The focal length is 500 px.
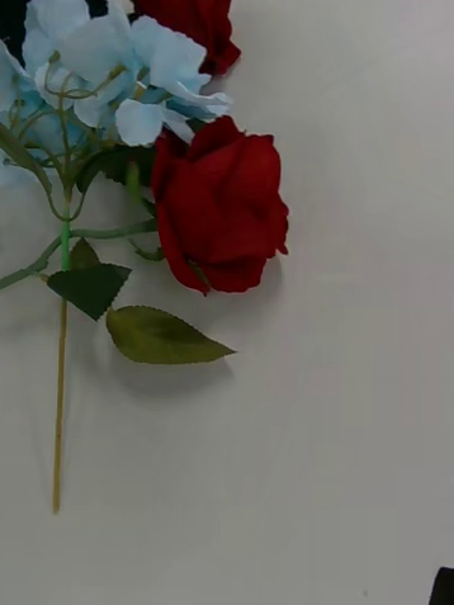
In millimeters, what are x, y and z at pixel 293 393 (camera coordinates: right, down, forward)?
(35, 48, 263)

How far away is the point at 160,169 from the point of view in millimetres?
247

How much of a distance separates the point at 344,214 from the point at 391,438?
128 millimetres

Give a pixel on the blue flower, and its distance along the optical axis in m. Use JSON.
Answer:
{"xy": [77, 71], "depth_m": 0.250}

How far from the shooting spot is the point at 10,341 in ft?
1.023

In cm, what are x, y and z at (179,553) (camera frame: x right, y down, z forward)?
(-2.4, 12.9, 24.5)

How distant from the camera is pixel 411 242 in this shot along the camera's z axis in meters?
0.281

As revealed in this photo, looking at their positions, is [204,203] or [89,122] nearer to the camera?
[204,203]

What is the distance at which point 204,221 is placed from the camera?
0.789 feet

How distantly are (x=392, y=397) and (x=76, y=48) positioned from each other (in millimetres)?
230

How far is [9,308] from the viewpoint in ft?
1.054

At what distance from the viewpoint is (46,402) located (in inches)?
11.46

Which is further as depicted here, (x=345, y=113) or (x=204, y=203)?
(x=345, y=113)

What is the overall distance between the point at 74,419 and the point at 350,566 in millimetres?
167

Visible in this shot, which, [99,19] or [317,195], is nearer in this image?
[99,19]

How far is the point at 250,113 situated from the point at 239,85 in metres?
0.026

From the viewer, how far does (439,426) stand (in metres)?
0.244

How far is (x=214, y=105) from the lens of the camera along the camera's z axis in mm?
272
